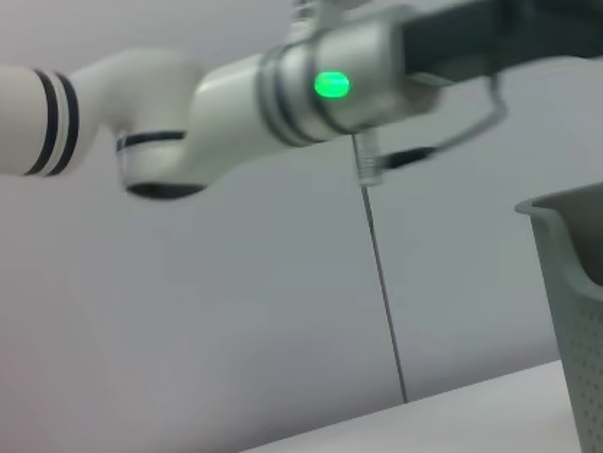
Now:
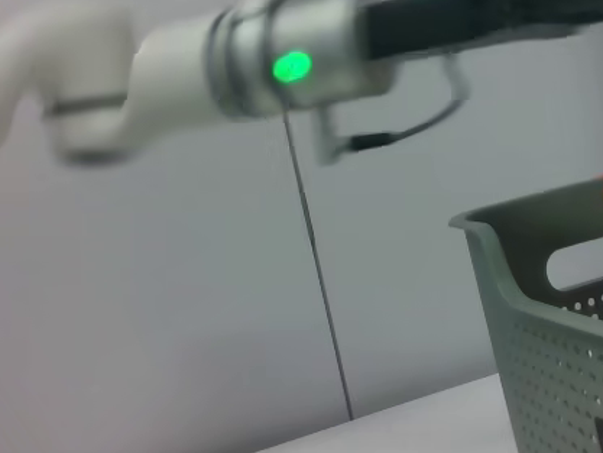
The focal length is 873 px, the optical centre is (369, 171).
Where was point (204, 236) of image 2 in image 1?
[267, 219]
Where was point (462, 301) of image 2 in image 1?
[519, 290]
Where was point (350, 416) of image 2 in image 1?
[405, 399]
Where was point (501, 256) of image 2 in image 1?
[568, 243]
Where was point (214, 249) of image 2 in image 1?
[277, 232]
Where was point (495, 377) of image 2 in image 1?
[556, 363]
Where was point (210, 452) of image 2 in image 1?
[270, 429]
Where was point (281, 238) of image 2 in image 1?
[341, 222]
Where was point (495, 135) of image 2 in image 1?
[556, 124]
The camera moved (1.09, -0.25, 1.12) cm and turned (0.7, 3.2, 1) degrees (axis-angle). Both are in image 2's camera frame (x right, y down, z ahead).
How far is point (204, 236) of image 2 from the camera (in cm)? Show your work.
In image 1: (267, 219)
Lens distortion: small
Without the rotation = (267, 219) rotated by (-0.7, -3.2, -1) degrees = (218, 232)
Disparity in x = 218 - 204 = 14 px
Pixels from centre = 218 - 369 = -151 px
Depth = (focal length * move right - pixels from centre * move ahead) / disparity = (873 * 1.09 - (-151) * 1.12) / 14 = (951.57 - (-169.12)) / 14 = 1120.69 / 14 = 80.0 cm
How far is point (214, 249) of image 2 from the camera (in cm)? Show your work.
In image 1: (277, 232)
Lens distortion: small
Without the rotation = (277, 232) rotated by (-0.7, -3.2, -1) degrees = (228, 245)
Disparity in x = 228 - 214 = 14 px
Pixels from centre = 228 - 369 = -141 px
Depth = (focal length * move right - pixels from centre * move ahead) / disparity = (873 * 1.09 - (-141) * 1.12) / 14 = (951.57 - (-157.92)) / 14 = 1109.49 / 14 = 79.2 cm
